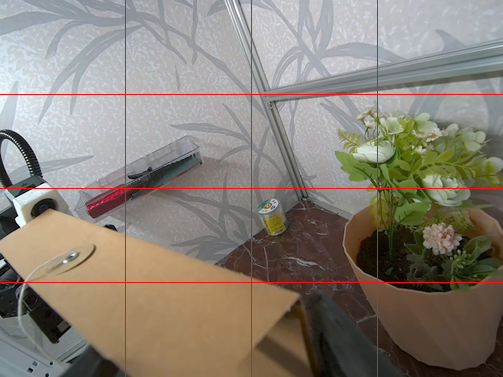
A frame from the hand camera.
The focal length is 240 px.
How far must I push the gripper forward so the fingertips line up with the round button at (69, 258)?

~3.1 centimetres

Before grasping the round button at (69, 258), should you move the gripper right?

no

